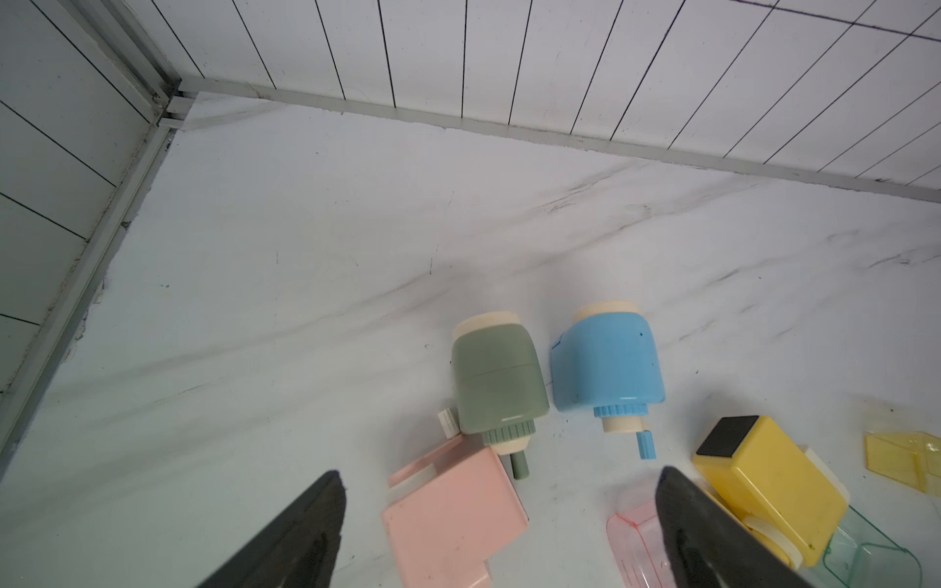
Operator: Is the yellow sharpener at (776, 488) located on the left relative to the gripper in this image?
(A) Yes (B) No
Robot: B
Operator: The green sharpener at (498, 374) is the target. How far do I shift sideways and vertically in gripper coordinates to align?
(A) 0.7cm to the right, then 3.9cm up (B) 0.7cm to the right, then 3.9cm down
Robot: B
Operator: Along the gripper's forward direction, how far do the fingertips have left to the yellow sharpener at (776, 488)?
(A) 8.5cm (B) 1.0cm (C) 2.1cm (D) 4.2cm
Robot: A
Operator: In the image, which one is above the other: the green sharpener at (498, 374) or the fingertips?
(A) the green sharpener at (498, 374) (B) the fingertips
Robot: A
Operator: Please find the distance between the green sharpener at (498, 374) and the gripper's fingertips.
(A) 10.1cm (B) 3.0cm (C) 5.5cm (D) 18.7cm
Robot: A
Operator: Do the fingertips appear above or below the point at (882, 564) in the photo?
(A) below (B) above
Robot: B
